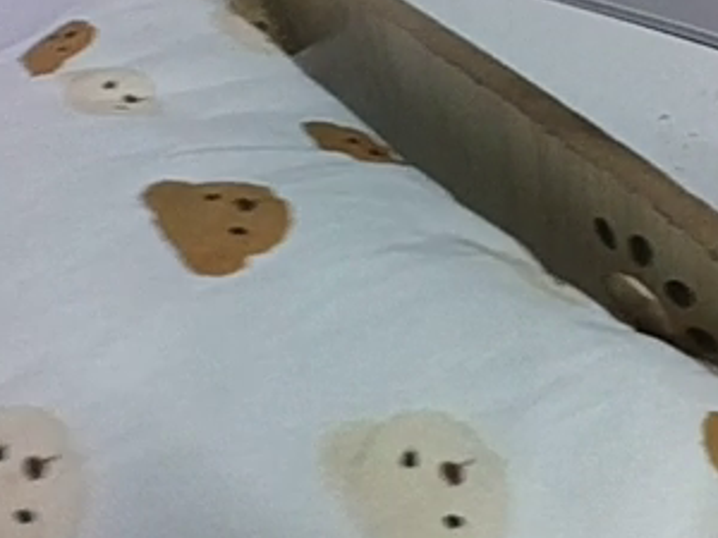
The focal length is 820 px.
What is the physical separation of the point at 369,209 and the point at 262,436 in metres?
0.069

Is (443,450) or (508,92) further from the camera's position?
(508,92)

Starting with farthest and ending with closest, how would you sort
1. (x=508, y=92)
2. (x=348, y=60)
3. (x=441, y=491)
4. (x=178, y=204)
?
1. (x=348, y=60)
2. (x=508, y=92)
3. (x=178, y=204)
4. (x=441, y=491)

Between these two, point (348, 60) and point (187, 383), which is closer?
point (187, 383)

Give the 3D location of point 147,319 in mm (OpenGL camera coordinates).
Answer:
(-49, -11, -182)

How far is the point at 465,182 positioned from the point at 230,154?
0.422ft

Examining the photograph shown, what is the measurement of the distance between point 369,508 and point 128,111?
0.477 feet

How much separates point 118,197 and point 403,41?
13.8 centimetres

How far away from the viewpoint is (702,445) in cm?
16.4

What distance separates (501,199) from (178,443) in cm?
17.6

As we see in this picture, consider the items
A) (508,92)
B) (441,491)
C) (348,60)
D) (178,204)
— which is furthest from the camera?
(348,60)

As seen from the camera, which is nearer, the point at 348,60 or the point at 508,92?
the point at 508,92

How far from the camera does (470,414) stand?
0.559 feet

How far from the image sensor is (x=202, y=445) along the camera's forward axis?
0.164 m

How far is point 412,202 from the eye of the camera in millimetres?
216

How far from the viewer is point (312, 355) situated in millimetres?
177

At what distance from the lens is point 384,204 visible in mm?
212

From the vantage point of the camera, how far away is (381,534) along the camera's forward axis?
0.157 m

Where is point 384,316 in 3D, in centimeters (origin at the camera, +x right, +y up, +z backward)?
(0.6, -1.1, -18.4)

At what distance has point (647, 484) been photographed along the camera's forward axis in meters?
0.161

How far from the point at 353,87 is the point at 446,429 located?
0.796 ft

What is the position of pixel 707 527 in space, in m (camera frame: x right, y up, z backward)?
(0.073, -0.056, -0.157)

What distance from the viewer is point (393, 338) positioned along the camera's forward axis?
0.181 meters
